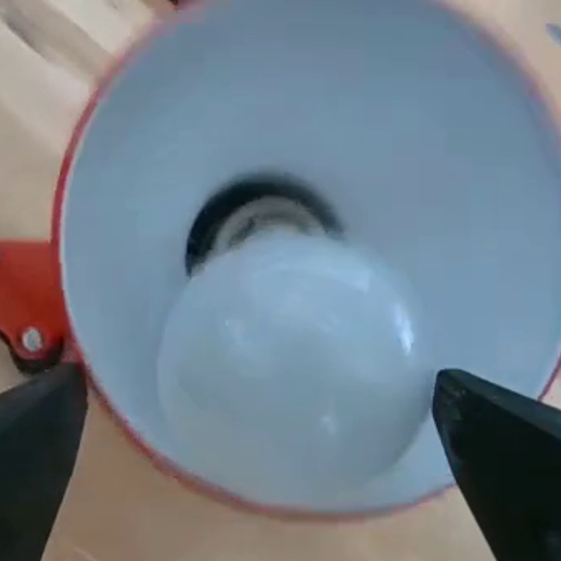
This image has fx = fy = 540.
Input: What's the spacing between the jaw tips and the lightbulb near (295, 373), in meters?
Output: 0.007
